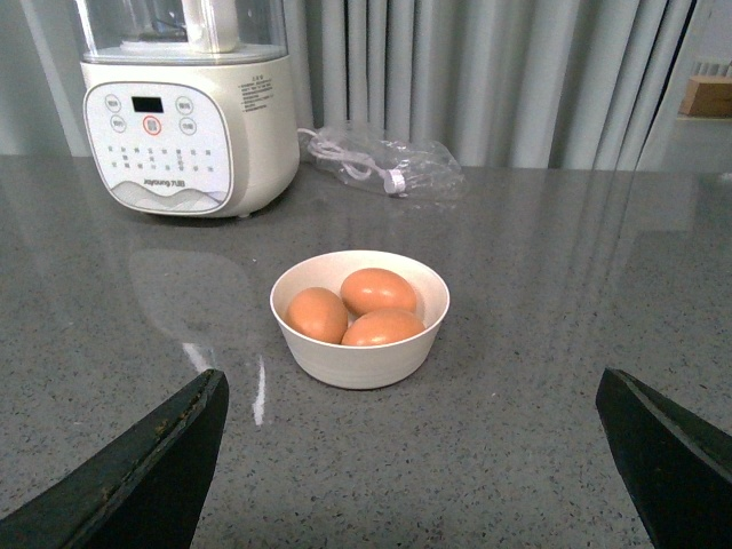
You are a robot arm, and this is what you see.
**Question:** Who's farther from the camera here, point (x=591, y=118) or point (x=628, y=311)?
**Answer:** Point (x=591, y=118)

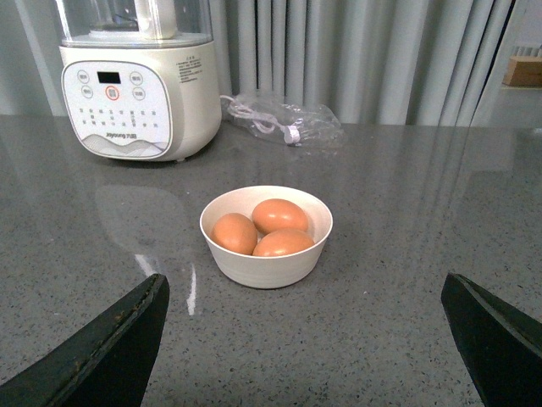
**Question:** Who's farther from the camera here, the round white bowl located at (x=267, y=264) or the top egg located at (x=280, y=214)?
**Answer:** The top egg

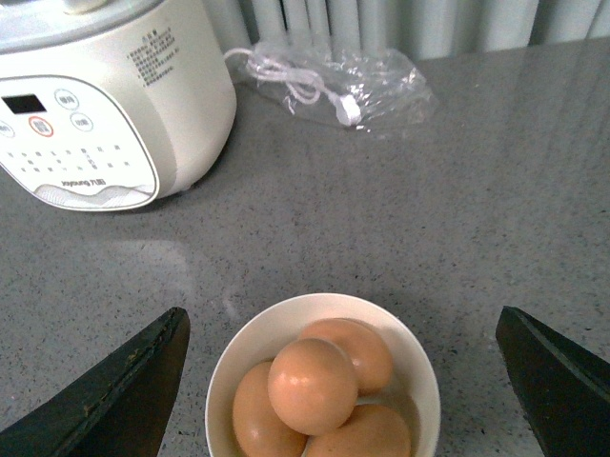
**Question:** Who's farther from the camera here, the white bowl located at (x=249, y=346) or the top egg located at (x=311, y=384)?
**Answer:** The white bowl

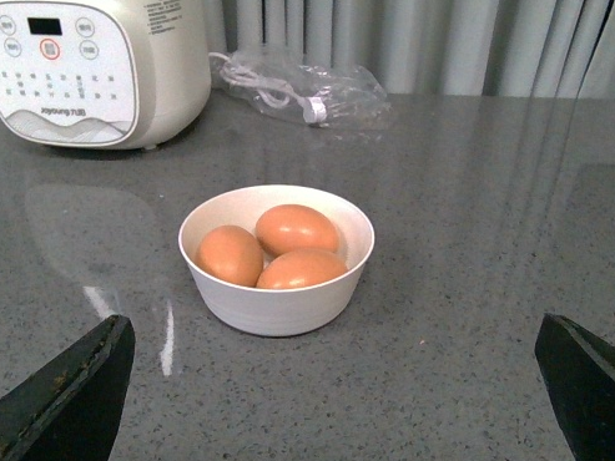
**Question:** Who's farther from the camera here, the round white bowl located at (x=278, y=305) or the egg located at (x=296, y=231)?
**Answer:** The egg

